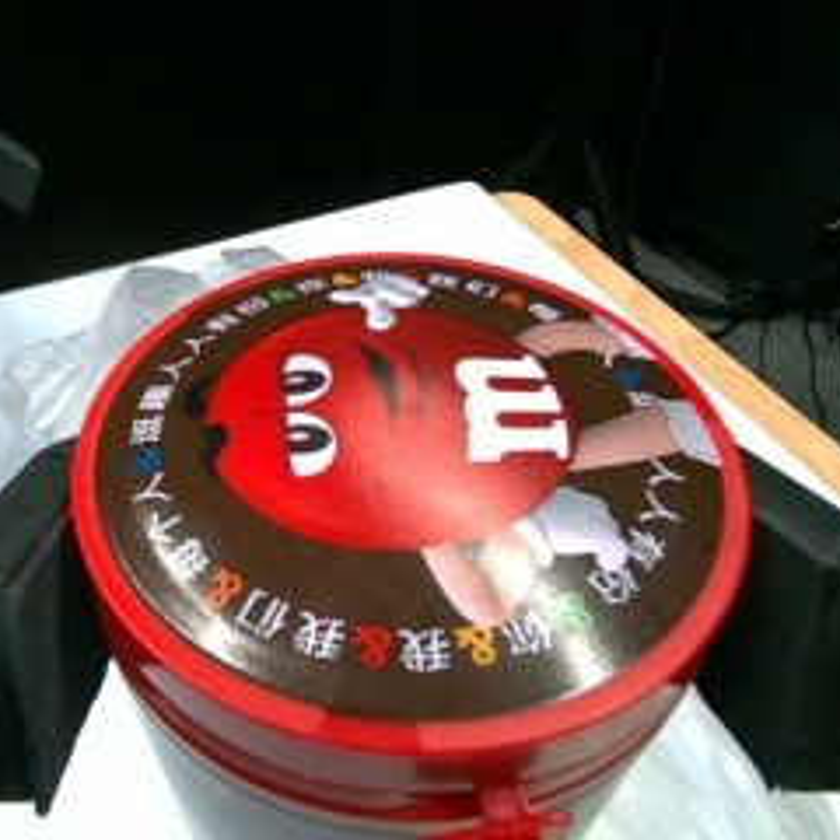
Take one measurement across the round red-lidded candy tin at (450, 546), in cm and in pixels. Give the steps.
True size ≈ 6.0 cm
Edges: (85, 546), (747, 546)
Size in pixels = 747 - 85 = 662 px
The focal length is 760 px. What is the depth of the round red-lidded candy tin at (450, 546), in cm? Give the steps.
Distance = focal length * true size / size in pixels = 760 * 6.0 / 662 = 6.9 cm
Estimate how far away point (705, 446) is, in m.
0.075
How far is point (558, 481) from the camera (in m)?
0.072
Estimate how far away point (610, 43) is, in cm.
127.2
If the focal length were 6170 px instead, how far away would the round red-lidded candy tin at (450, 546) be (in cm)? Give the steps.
Distance = focal length * true size / size in pixels = 6170 * 6.0 / 662 = 55.9 cm
